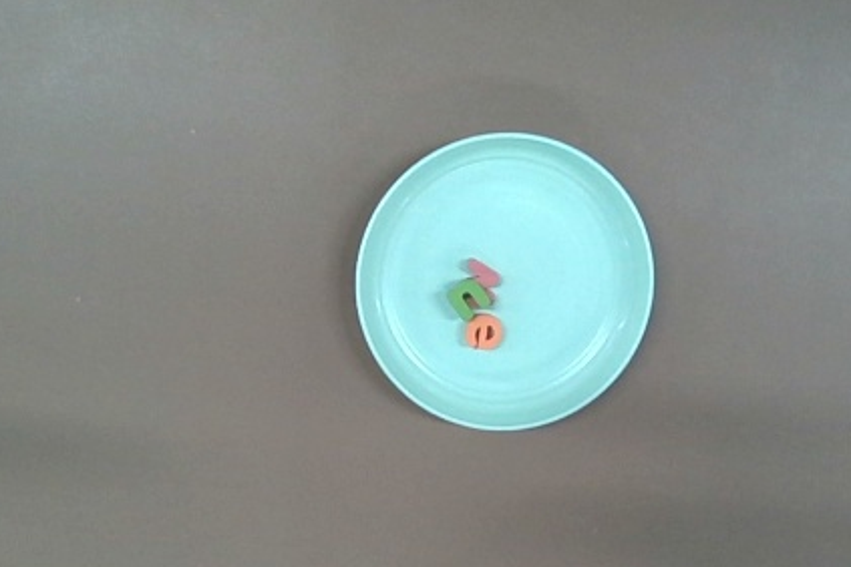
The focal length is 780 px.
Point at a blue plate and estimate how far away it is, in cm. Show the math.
Location: (520, 202)
Opposite edges: (504, 133), (504, 429)
Size in pixels = 429 - 133 = 296 px
True size ~ 19.7 cm
Distance from the camera = focal length * true size / size in pixels = 780 * 19.7 / 296 = 51.9 cm
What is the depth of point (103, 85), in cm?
50.5
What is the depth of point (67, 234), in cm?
52.6
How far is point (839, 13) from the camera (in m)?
0.50
